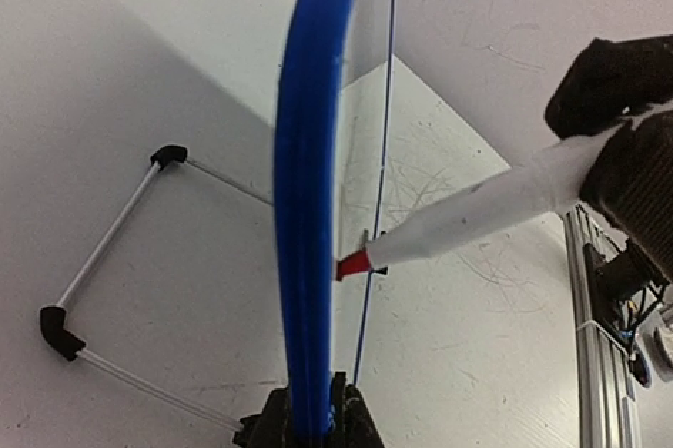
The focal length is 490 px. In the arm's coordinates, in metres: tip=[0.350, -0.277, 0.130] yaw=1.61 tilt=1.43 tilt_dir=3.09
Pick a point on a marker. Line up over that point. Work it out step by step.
Marker: at (545, 186)
Going straight down, the gripper lands at: (320, 402)
Offset right in the image ≈ -0.002 m
Offset up in the image ≈ 0.005 m
Image right, in the arm's axes = (cos(yaw), sin(yaw)) = (cos(1.61), sin(1.61)) = (-0.039, 0.999)
Image up, in the arm's axes = (-sin(yaw), cos(yaw)) = (-0.999, -0.039)
Move = offset right * image right + offset up * image up = -0.002 * (-0.039, 0.999) + 0.005 * (-0.999, -0.039) = (-0.005, -0.002) m
New position = tip + move = (0.350, -0.277) + (-0.005, -0.002) = (0.345, -0.279) m
Distance to move = sqrt((-0.005)^2 + (-0.002)^2) = 0.005 m
Already lined up (within 0.02 m)? 0.005 < 0.02, so yes
